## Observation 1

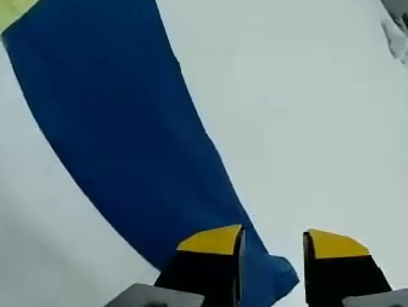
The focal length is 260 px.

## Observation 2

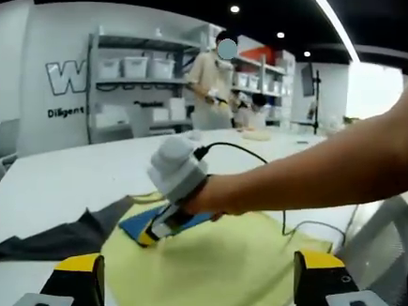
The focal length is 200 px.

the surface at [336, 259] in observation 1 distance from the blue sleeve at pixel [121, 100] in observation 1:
16.7 centimetres
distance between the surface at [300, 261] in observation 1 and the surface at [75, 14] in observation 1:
30.3 centimetres
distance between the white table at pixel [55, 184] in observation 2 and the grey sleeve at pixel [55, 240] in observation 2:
32.2 centimetres
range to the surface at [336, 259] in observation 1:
7.8 centimetres
